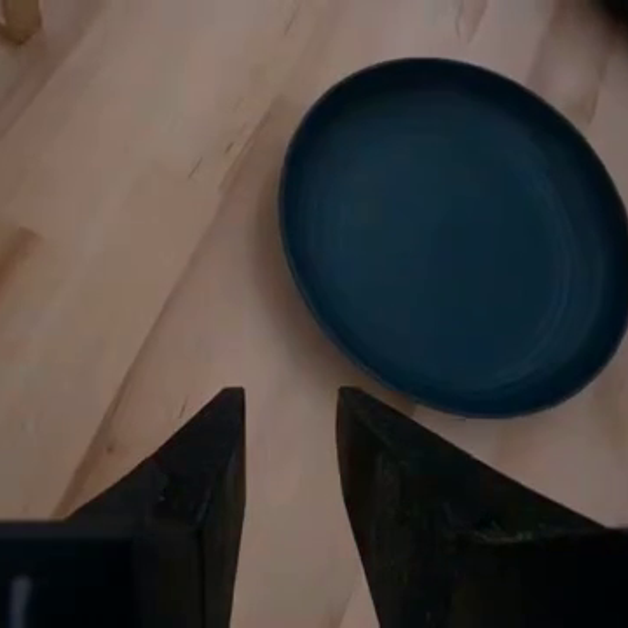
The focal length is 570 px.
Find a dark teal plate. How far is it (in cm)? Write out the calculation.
Position in the image: (457, 238)
Endpoints: (314, 105), (600, 369)
Apparent size = √((600 − 314)² + (369 − 105)²) = 389 px
Real size ≈ 19.8 cm
Distance from the camera = focal length × real size ÷ apparent size = 570 × 19.8 ÷ 389 = 29.0 cm
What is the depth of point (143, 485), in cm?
6.7
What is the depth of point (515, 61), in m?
0.365
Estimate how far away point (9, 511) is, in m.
0.242
